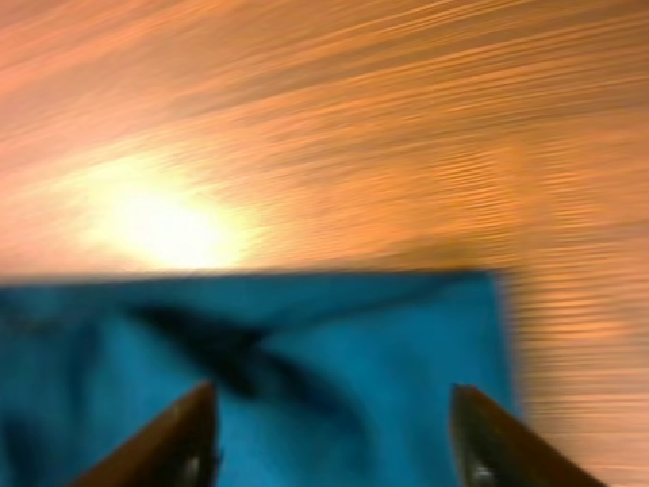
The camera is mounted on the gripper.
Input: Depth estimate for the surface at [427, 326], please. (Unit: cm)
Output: 20.9 centimetres from the camera.
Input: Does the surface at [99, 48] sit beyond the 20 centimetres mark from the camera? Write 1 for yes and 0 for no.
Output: 1
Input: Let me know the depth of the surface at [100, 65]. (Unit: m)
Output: It's about 0.275 metres away.
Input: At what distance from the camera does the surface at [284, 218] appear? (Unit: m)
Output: 0.244 metres from the camera.
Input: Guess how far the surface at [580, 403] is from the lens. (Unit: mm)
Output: 205 millimetres or so.
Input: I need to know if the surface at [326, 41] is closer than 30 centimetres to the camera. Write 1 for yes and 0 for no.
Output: 1
